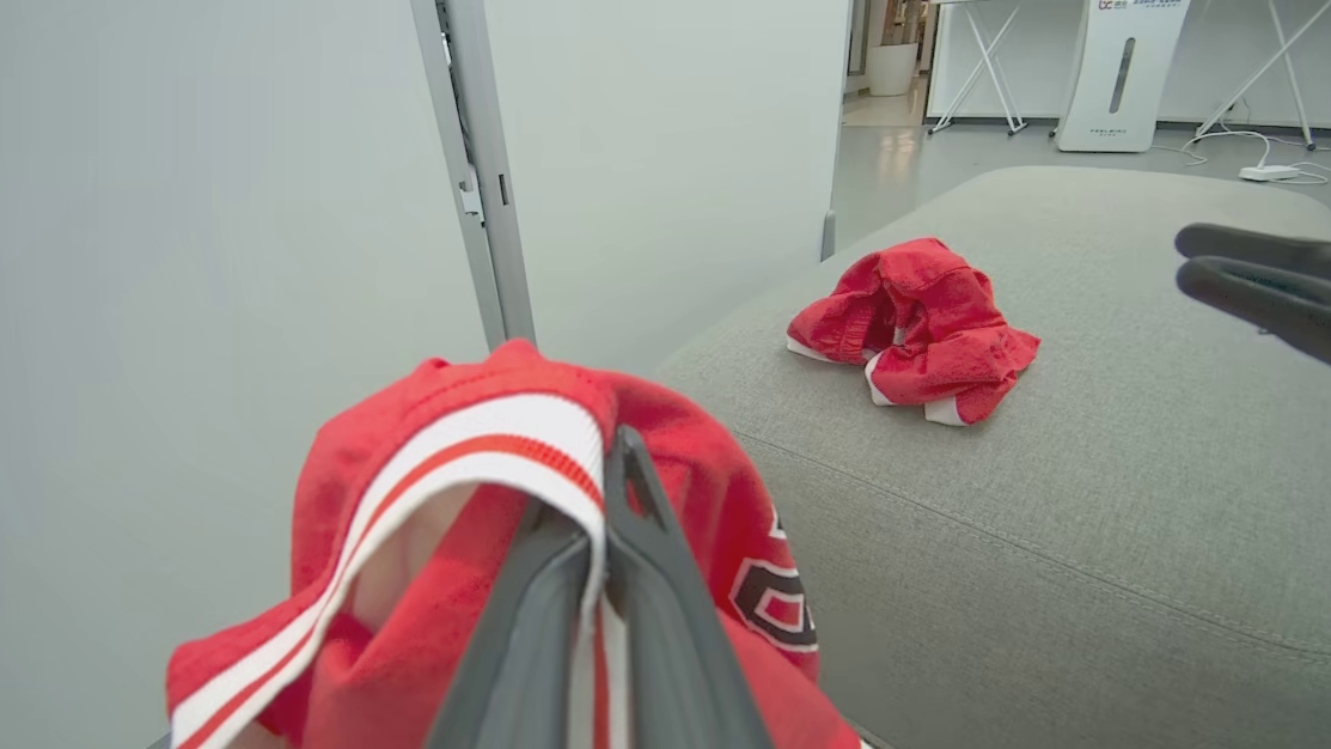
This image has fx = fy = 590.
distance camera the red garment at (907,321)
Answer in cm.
44.5 cm
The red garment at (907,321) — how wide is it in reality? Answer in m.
0.142 m
